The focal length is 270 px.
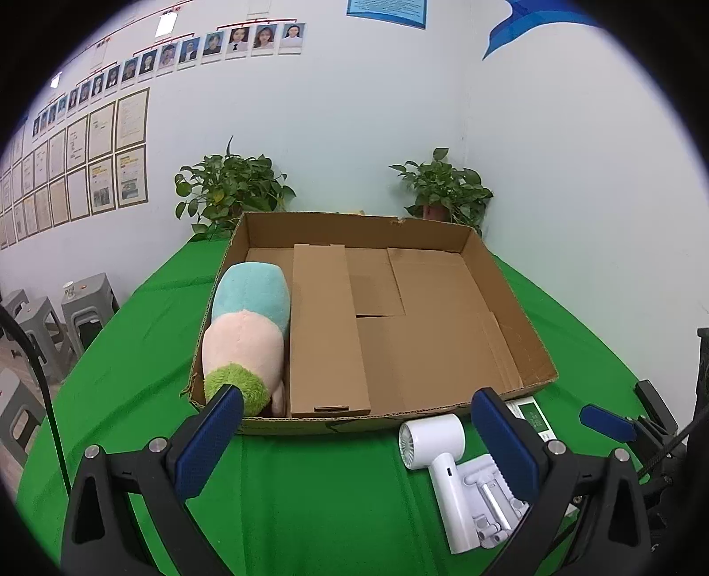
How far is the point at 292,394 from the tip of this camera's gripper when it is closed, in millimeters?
148

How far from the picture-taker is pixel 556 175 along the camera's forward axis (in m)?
0.639

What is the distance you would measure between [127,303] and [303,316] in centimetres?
51.0

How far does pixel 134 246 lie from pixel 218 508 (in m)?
1.623

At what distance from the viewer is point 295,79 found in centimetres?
90.6

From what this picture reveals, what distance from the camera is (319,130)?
1.063 m

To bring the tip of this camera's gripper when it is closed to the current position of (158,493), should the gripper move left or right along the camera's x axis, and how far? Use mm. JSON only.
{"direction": "left", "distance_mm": 49}

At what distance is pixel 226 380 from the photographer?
218 millimetres

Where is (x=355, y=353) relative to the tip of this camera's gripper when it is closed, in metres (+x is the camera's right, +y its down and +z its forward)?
(-0.001, 0.017, 0.169)

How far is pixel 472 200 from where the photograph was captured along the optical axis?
104.7cm

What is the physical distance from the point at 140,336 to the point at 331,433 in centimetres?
40.2

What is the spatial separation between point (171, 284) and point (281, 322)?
465 millimetres

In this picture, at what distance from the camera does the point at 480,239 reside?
1.648ft

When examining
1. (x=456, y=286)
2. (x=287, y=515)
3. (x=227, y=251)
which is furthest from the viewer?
(x=456, y=286)

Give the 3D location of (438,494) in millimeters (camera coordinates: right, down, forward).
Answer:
(83, 191, 219)

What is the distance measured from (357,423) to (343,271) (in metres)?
0.212

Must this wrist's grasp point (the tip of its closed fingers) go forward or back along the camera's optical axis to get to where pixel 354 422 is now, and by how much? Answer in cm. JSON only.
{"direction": "forward", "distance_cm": 12.5}

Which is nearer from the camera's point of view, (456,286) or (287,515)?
(287,515)

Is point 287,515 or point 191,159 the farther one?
point 191,159

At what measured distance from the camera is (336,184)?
1221 mm

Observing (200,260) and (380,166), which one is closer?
(200,260)

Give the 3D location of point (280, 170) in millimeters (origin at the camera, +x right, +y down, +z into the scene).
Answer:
(-362, -647, 1141)

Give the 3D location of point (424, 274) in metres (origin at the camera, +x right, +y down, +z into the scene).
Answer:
(0.130, -0.062, 0.508)

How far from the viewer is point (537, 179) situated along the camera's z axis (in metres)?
0.732

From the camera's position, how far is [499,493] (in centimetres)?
21.0

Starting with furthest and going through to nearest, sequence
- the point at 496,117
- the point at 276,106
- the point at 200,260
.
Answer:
the point at 276,106
the point at 496,117
the point at 200,260

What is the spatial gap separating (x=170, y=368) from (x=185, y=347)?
0.053 meters
